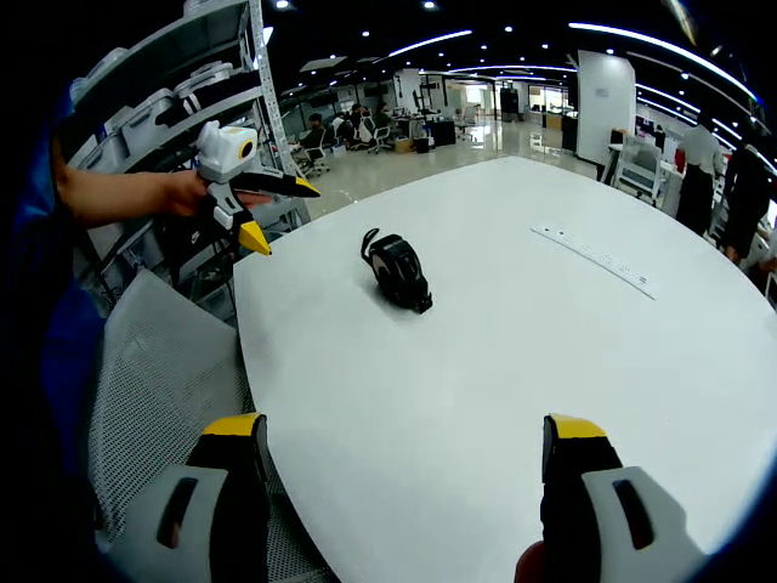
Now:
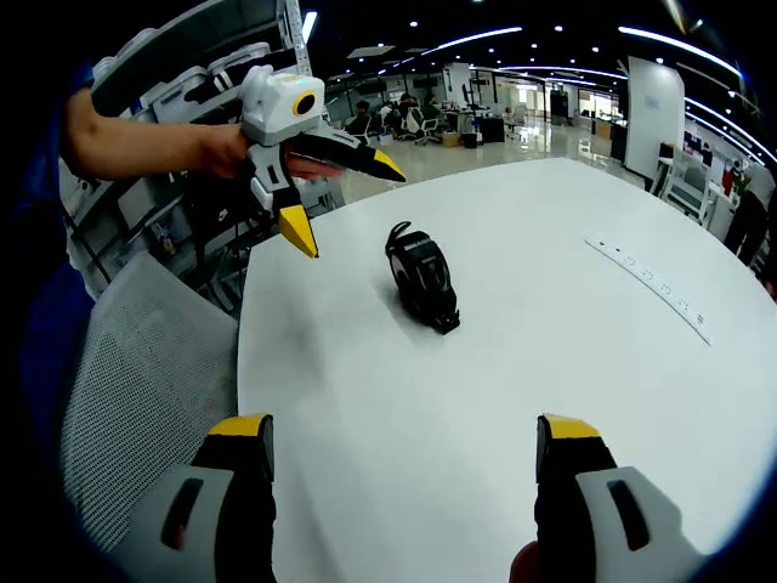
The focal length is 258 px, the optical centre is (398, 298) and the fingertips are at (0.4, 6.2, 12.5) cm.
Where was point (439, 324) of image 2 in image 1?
[416, 306]
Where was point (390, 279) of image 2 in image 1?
[370, 277]
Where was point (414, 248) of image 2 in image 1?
[391, 247]
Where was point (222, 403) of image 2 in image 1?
[234, 402]
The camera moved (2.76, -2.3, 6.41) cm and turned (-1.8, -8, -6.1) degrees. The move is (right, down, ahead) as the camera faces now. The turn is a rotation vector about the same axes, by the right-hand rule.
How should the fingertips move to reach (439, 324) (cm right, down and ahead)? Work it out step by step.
Same point in image 1: (416, 306)
Lens distortion: small
Corrected for the turn = (416, 306) rotated by (1.8, 8, 6.1) degrees = (452, 302)
Shift in y = 302 - 324 = -22 px
Pixels from centre = 302 - 298 = 4 px
Depth = (focal length * move down - pixels from centre * move ahead) / shift = (258 * (-2.3) - 4 * 6.41) / (-22) = (-593.4 - 25.64) / (-22) = -619.04 / (-22) = 28.1 cm
Right of the camera = (x - centre x) * depth / focal length = (439 - 398) * 28.1 / 258 = 4.5 cm
Down from the camera = (y - centre y) * depth / focal length = (324 - 298) * 28.1 / 258 = 2.8 cm
From the fingertips = (right, down, depth) - fingertips = (4.5, 2.8, 28.1) - (0.4, 6.2, 12.5) = (4.1, -3.4, 15.6) cm
Between the fingers? no
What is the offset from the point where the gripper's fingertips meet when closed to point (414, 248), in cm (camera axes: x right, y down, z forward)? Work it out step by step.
Same point in image 1: (391, 247)
Lens distortion: small
Corrected for the turn = (391, 247) rotated by (1.8, 8, 6.1) degrees = (433, 240)
Shift in x = 433 - 414 = 19 px
Pixels from centre = 433 - 398 = 35 px
Depth = (focal length * move right - pixels from centre * move ahead) / shift = (258 * 2.76 - 35 * 6.41) / 19 = (712.08 - 224.35) / 19 = 487.73 / 19 = 25.7 cm
Right of the camera = (x - centre x) * depth / focal length = (414 - 398) * 25.7 / 258 = 1.6 cm
Down from the camera = (y - centre y) * depth / focal length = (248 - 298) * 25.7 / 258 = -5.0 cm
From the fingertips = (right, down, depth) - fingertips = (1.6, -5.0, 25.7) - (0.4, 6.2, 12.5) = (1.2, -11.2, 13.2) cm
Between the fingers? no
